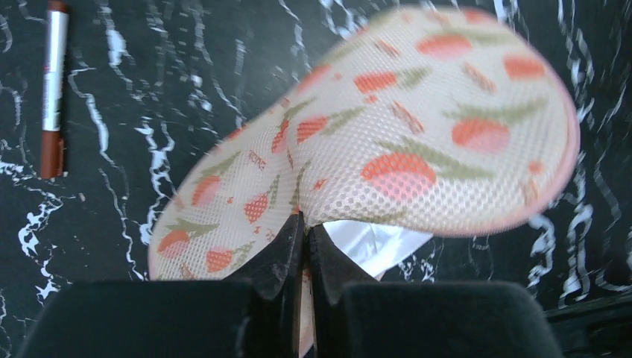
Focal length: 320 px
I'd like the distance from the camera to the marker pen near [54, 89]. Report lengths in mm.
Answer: 254
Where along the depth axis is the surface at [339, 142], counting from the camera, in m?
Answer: 0.147
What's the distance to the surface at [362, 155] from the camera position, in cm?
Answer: 13.8
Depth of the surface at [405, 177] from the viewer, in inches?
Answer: 5.1
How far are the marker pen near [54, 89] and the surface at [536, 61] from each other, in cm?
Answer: 33.6
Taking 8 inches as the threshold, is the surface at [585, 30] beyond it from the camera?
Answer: Yep.
